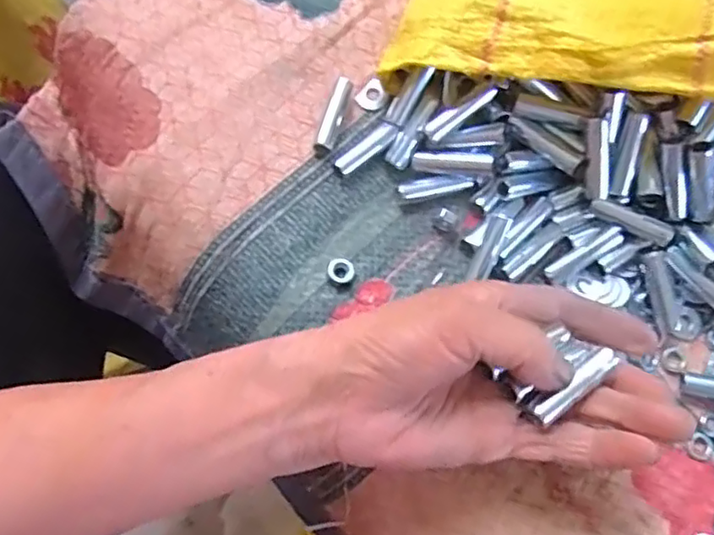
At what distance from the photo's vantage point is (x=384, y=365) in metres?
0.251

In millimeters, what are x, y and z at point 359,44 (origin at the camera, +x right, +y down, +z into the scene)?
(1, -127, 364)

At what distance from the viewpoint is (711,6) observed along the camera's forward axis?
12.38 inches

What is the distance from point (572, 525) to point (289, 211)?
20.9cm

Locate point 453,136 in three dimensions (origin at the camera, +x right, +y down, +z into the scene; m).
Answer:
(0.051, -0.069, 0.341)

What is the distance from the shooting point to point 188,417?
25.9 cm

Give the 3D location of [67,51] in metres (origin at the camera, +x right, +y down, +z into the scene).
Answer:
(-0.164, -0.122, 0.355)

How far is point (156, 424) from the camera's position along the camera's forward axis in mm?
257

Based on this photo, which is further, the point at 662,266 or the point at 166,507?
the point at 662,266

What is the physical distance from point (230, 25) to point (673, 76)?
227 millimetres

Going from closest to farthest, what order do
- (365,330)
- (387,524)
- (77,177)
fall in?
(365,330) → (387,524) → (77,177)

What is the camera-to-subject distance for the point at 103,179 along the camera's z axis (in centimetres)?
33.7

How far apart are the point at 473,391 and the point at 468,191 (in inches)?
4.68

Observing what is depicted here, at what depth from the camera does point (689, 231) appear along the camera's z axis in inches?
13.63

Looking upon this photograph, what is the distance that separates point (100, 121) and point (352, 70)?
14.1 cm

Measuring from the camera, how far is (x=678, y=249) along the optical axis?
34.7 cm

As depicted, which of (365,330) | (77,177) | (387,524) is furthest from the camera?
(77,177)

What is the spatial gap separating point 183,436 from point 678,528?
247 millimetres

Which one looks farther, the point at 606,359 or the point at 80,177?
the point at 80,177

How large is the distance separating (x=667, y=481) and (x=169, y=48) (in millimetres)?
346

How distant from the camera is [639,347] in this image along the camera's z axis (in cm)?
28.7

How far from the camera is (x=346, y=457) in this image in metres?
0.265
